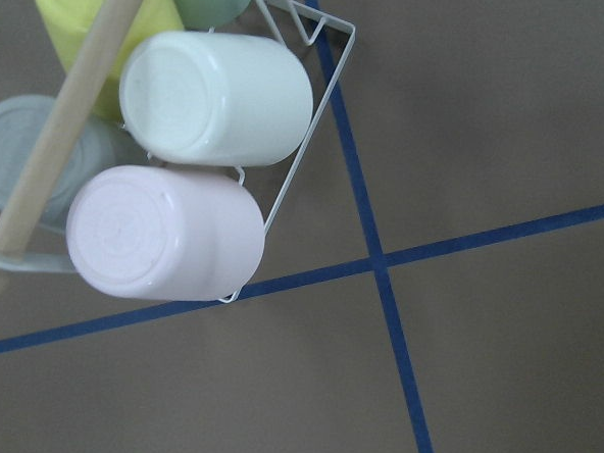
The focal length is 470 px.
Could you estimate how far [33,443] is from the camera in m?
0.359

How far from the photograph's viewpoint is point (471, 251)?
0.342 metres

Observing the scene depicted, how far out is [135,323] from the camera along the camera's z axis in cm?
36.0

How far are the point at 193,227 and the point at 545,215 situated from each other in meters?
0.259

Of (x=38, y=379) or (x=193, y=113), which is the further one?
(x=38, y=379)

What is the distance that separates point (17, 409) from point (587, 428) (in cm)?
41.7

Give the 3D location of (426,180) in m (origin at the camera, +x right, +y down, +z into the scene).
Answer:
(0.092, -0.034, 0.350)

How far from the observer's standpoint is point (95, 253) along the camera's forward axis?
7.93 inches

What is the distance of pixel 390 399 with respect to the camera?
338 mm

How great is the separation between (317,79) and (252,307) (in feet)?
0.591

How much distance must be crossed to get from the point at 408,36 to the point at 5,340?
15.38 inches

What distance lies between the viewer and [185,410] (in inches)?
13.81

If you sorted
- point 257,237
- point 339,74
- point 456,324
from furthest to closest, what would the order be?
1. point 339,74
2. point 456,324
3. point 257,237

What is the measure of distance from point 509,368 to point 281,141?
0.228 m

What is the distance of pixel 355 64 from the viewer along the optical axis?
0.363m

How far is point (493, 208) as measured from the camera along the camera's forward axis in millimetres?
344

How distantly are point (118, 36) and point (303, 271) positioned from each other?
20.6 centimetres

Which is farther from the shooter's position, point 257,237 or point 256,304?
point 256,304

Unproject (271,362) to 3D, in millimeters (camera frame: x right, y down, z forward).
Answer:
(-22, 100, 348)

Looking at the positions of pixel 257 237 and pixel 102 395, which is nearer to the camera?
pixel 257 237

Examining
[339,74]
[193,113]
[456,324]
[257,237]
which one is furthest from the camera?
[339,74]

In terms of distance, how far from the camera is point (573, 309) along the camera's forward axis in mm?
332

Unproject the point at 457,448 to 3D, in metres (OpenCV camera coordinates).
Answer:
(0.109, 0.155, 0.331)
